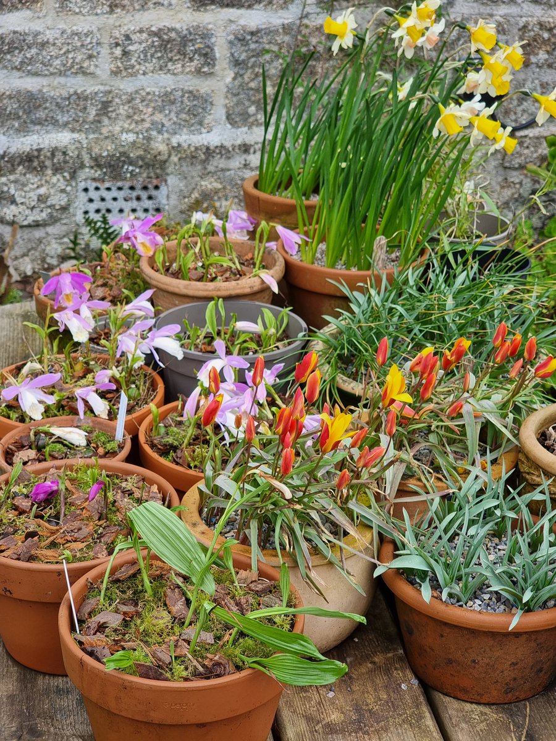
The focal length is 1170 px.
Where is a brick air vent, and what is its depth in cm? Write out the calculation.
Pixel: (121, 199)
Endpoints: (77, 200), (167, 196)
Span in pixels = sqrt((167 - 77)**2 + (200 - 196)**2) = 90 px
Physical span ~ 19.5 cm
Distance = focal length * physical span / span in pixels = 1170 * 19.5 / 90 = 253.5 cm
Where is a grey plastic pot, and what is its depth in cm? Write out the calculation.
Pixel: (196, 360)
Endpoints: (160, 357), (306, 327)
Span in pixels = sqrt((306 - 160)**2 + (357 - 327)**2) = 149 px
Physical span ~ 25.2 cm
Distance = focal length * physical span / span in pixels = 1170 * 25.2 / 149 = 197.9 cm
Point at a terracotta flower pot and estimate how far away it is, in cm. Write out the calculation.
Pixel: (323, 572)
Endpoints: (182, 510), (367, 609)
Span in pixels = sqrt((367 - 182)**2 + (609 - 510)**2) = 210 px
Physical span ~ 28.2 cm
Distance = focal length * physical span / span in pixels = 1170 * 28.2 / 210 = 157.1 cm
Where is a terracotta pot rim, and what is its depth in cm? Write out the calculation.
Pixel: (140, 681)
Endpoints: (58, 623), (278, 683)
Span in pixels = sqrt((278 - 58)**2 + (683 - 623)**2) = 228 px
Physical span ~ 25.8 cm
Distance = focal length * physical span / span in pixels = 1170 * 25.8 / 228 = 132.4 cm
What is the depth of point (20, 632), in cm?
153.7
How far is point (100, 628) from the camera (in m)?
1.401
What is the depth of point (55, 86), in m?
2.405
